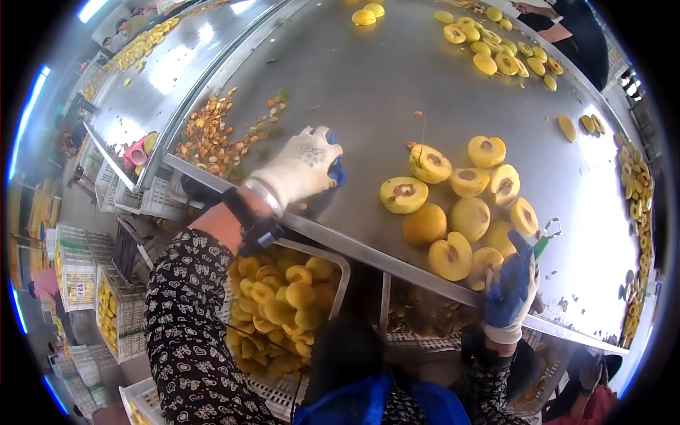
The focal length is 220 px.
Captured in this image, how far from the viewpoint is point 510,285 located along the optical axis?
0.20 m

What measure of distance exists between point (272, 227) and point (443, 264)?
24.2 cm

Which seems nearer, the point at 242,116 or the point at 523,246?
the point at 523,246

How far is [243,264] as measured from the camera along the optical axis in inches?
21.58

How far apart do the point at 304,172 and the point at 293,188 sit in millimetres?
26

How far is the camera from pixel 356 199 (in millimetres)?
376

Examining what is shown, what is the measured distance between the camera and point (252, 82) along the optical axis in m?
0.43

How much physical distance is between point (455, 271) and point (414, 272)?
0.211 ft

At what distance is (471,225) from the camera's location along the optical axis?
11.38 inches

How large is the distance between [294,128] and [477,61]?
0.49 metres

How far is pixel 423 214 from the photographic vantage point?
0.30m

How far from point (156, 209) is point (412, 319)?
3.364 ft

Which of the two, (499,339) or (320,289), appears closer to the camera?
(499,339)

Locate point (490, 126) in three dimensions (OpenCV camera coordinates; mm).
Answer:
(336, -207, 359)

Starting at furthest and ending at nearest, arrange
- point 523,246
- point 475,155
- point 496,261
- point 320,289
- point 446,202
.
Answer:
point 320,289
point 446,202
point 475,155
point 496,261
point 523,246

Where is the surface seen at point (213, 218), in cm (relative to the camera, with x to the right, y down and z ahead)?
(-14.1, -0.1, 21.8)

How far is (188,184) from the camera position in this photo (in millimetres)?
551

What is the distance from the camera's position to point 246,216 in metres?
0.23

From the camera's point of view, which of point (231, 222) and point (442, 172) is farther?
point (442, 172)

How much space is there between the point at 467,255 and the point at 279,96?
47.1 cm

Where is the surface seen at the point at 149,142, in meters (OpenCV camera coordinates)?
(-0.497, -0.204, 0.381)

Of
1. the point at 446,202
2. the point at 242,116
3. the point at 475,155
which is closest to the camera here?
the point at 475,155

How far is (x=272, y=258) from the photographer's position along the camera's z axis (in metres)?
0.59
